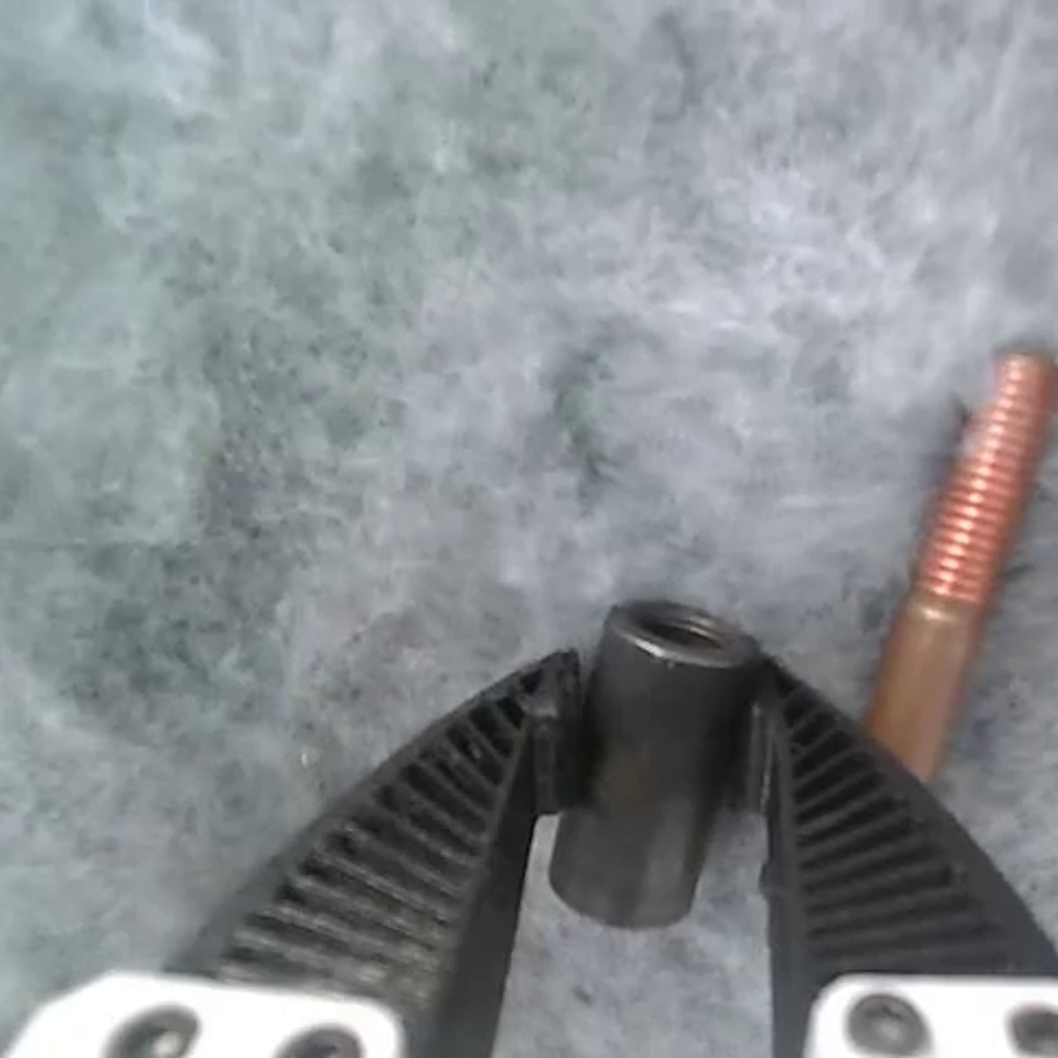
The black sleeve near (649, 772) is approximately 18 millimeters in width.
Physically, the black sleeve near (649, 772) is about 38 millimeters in length.
The copper bolt near (962, 563) appears at a camera distance of 111 millimeters.
